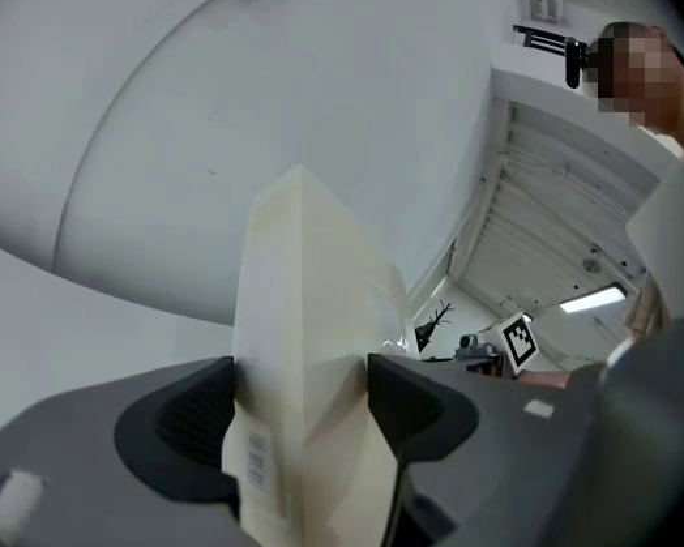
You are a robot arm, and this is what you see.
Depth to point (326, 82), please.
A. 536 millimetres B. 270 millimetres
B.
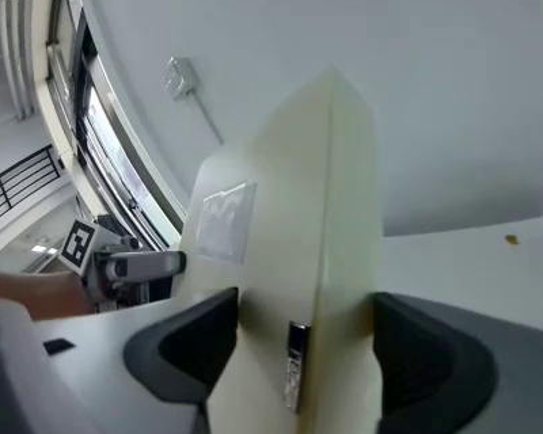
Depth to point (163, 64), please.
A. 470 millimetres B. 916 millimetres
A.
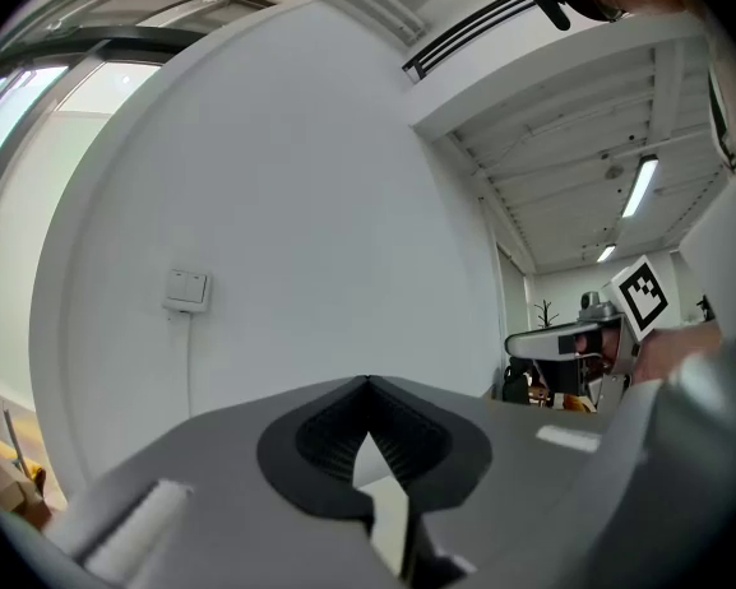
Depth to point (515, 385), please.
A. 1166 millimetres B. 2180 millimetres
A.
